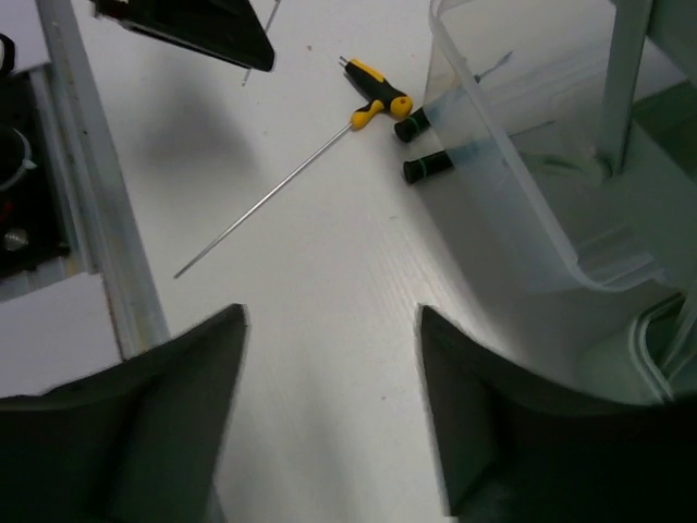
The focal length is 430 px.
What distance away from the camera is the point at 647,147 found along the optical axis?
199 mm

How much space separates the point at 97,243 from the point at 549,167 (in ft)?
1.17

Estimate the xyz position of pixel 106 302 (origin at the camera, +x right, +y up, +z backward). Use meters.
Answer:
(-0.195, -0.028, -0.341)

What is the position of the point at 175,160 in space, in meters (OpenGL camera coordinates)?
(-0.157, 0.097, -0.384)

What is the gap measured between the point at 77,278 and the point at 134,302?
0.05 meters

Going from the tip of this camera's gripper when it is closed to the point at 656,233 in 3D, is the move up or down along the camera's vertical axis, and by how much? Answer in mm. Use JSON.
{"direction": "up", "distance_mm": 34}

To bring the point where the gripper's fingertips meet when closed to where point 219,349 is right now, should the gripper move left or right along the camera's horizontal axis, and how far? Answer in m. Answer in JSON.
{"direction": "left", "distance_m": 0.030}

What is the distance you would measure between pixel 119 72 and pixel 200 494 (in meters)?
0.44

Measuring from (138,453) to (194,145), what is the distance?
361 millimetres

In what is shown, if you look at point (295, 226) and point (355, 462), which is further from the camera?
point (295, 226)

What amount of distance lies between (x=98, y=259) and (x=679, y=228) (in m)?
0.40

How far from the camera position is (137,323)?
1.118 feet

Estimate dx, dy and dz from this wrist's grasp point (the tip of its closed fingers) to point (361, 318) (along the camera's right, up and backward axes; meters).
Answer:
(0.016, -0.023, -0.183)

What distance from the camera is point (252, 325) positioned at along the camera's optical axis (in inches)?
13.17

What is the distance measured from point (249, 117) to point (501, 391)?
0.38 m

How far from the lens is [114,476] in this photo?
68 millimetres

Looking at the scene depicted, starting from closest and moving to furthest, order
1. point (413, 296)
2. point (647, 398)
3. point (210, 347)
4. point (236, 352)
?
point (210, 347) → point (236, 352) → point (647, 398) → point (413, 296)

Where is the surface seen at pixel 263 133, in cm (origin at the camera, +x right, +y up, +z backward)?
(-7.9, 12.3, -38.9)

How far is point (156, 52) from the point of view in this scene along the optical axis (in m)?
0.42

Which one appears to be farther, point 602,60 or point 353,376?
point 602,60

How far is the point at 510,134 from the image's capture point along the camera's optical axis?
0.38 m

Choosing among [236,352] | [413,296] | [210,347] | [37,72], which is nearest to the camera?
[210,347]

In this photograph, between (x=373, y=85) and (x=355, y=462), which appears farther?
(x=373, y=85)

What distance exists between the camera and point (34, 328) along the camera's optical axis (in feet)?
1.10

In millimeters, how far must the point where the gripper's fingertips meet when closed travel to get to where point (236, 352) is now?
34

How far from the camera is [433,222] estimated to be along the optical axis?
0.35 metres

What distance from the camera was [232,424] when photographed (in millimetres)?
312
